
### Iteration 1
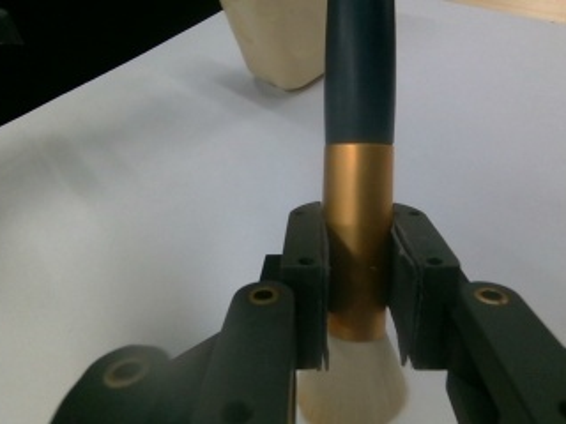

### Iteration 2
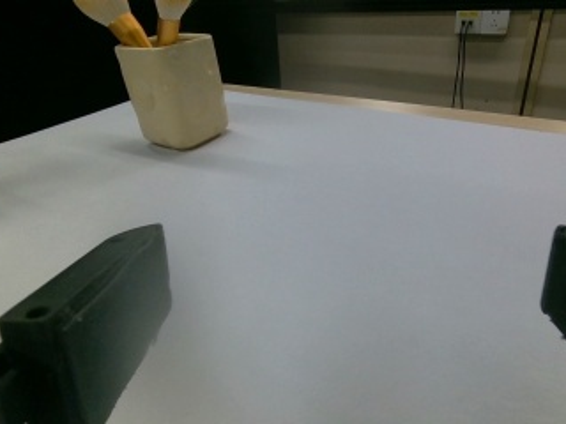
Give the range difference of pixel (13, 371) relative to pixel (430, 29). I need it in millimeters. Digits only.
-1262
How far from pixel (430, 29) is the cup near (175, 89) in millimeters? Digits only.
1239
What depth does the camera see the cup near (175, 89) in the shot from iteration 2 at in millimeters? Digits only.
399
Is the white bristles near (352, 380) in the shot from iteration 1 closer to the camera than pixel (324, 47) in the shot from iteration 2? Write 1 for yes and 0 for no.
1
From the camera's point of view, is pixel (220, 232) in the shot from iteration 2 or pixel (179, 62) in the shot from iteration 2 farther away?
pixel (179, 62) in the shot from iteration 2
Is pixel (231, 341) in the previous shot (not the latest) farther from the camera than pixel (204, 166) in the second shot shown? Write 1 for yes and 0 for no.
0
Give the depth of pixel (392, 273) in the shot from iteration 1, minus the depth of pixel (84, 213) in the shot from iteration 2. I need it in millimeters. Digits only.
-264
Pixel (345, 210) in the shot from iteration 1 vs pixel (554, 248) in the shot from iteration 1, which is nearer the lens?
pixel (345, 210) in the shot from iteration 1
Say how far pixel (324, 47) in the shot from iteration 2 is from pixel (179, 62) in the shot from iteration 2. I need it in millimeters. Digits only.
1352
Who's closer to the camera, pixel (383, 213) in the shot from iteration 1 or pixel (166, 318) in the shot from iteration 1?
pixel (383, 213) in the shot from iteration 1
